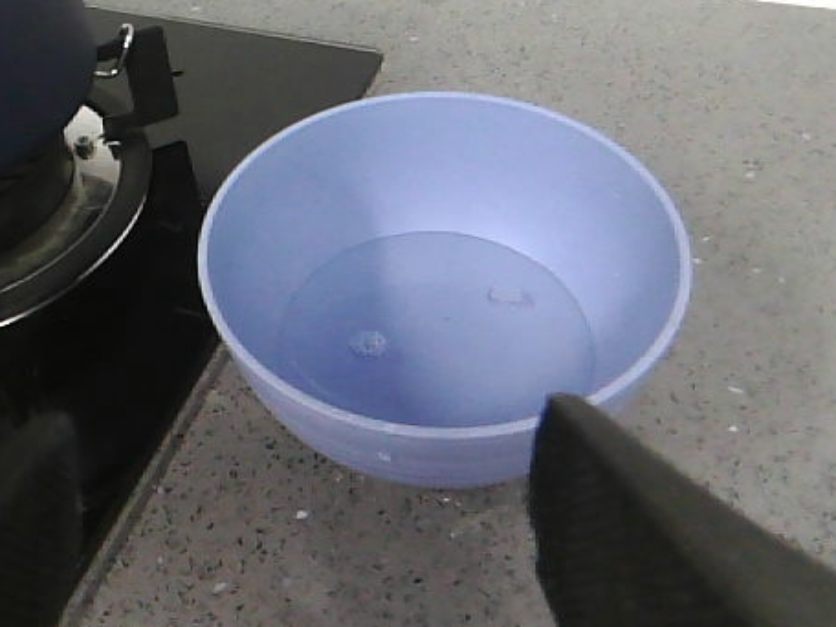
fingertips to the light blue bowl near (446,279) under 13 centimetres? Answer yes or no. -> No.
